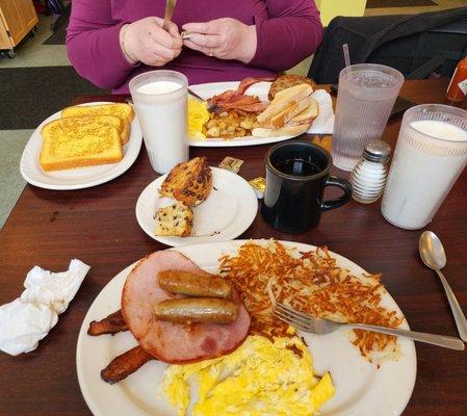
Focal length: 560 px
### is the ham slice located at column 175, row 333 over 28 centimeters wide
nope

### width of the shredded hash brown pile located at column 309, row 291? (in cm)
9.4 centimeters

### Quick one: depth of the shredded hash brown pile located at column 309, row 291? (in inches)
22.2 inches

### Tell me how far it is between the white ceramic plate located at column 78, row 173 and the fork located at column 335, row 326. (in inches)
15.4 inches

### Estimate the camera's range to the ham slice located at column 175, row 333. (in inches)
20.4 inches

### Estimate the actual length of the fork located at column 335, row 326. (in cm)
18.3 centimeters

